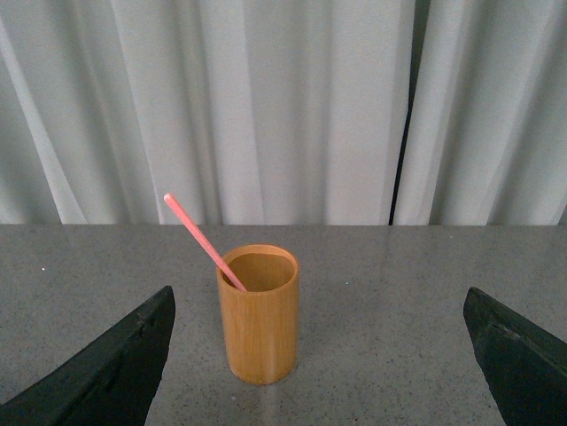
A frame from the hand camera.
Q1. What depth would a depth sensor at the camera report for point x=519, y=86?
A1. Approximately 520 mm.

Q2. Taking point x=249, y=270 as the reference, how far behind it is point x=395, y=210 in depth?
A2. by 282 mm

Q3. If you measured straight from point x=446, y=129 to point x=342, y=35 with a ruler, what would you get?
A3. Straight line: 224 mm.

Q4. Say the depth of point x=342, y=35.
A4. Roughly 498 mm from the viewpoint.

